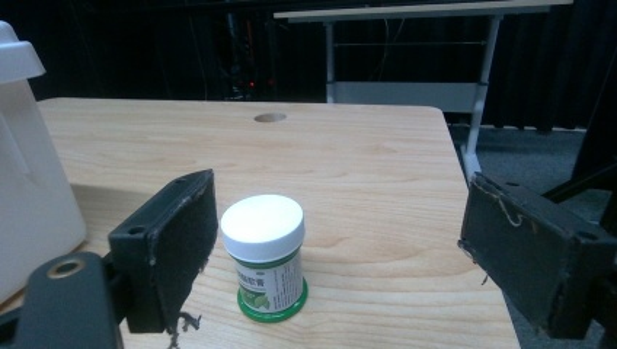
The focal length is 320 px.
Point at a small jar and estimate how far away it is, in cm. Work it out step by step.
Pixel: (262, 221)
Edge pixels: (260, 195), (268, 321)
Apparent span = √((268 − 260)² + (321 − 195)²) = 126 px
Actual span ≈ 6.5 cm
Depth = focal length × actual span ÷ apparent span = 320 × 6.5 ÷ 126 = 16.5 cm
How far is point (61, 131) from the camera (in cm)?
47.0
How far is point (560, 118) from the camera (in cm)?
203.8
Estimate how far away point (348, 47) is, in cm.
187.7
